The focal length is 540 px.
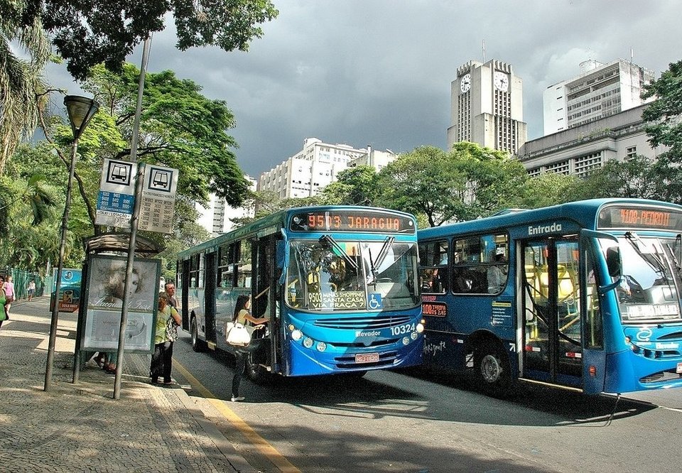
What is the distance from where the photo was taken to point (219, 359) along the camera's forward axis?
13672mm

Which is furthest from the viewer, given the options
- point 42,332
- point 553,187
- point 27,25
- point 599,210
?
point 553,187

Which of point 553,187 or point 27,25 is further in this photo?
point 553,187

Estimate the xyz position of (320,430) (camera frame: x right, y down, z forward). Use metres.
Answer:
(-0.25, 2.42, 6.79)

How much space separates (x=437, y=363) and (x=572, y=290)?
3.59 m

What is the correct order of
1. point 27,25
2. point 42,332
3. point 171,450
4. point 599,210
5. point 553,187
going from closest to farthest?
point 171,450, point 599,210, point 27,25, point 42,332, point 553,187

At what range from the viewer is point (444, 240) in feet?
34.3

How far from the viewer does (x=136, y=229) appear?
780cm

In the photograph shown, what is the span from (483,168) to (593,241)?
79.5 feet

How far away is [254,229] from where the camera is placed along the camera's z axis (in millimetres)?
10086

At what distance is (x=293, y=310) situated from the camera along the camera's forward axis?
8.12 meters

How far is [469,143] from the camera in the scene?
134 ft

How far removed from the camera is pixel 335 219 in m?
8.75

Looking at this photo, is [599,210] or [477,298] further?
[477,298]

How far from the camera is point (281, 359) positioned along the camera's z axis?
26.8 feet

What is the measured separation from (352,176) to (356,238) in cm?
3453

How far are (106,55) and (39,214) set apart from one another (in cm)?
1539

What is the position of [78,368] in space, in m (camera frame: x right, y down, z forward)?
(-4.18, 2.10, 8.63)

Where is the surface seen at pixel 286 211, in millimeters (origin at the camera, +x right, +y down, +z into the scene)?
(-856, -386, 8547)

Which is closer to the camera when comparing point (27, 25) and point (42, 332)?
point (27, 25)

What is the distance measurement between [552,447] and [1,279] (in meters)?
13.5

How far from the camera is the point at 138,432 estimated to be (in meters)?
5.67

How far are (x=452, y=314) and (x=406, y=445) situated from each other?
13.6ft
